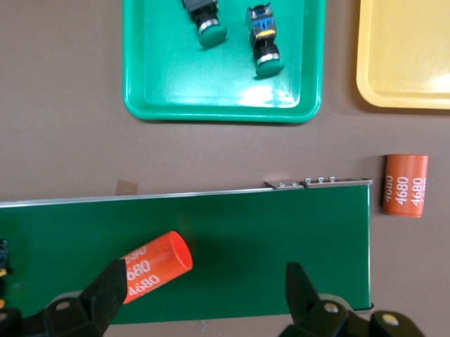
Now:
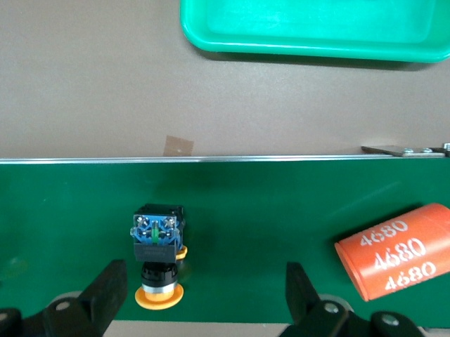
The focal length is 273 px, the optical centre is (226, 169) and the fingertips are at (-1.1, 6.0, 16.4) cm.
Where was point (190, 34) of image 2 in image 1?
[130, 108]
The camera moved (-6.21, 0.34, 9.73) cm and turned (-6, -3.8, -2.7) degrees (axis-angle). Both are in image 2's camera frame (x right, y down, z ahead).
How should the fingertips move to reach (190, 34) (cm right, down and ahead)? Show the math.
Match in image 1: (130, 108)
Lens distortion: small
Without the rotation = (130, 108) rotated by (6, 3.8, 2.7) degrees = (151, 75)
Shift in y = 75 - 34 = 41 px
Pixels from centre = 75 - 169 = -94 px
Depth = (focal length * move down - pixels from centre * move ahead) / shift = (273 * 0.34 - (-94) * 9.73) / 41 = (92.82 - (-914.62)) / 41 = 1007.44 / 41 = 24.6 cm
Right of the camera = (x - centre x) * depth / focal length = (190 - 226) * 24.6 / 273 = -3.2 cm
Down from the camera = (y - centre y) * depth / focal length = (34 - 169) * 24.6 / 273 = -12.2 cm
From the fingertips = (right, down, depth) - fingertips = (-3.2, -12.2, 24.6) - (-1.1, 6.0, 16.4) = (-2.1, -18.2, 8.2) cm
Between the fingers? no
